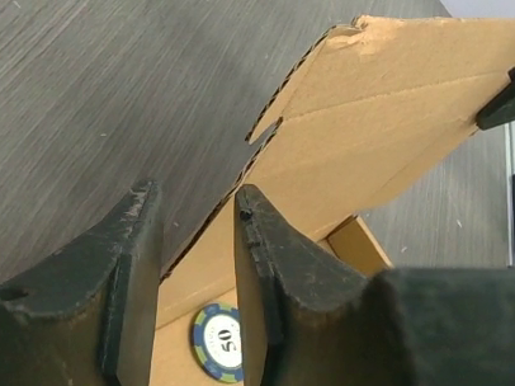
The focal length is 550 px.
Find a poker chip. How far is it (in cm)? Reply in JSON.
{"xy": [217, 328], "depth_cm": 28.6}
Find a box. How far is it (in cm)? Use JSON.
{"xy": [381, 97], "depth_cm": 20.6}
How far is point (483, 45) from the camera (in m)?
0.224
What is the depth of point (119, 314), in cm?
7.3
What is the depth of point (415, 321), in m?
0.032
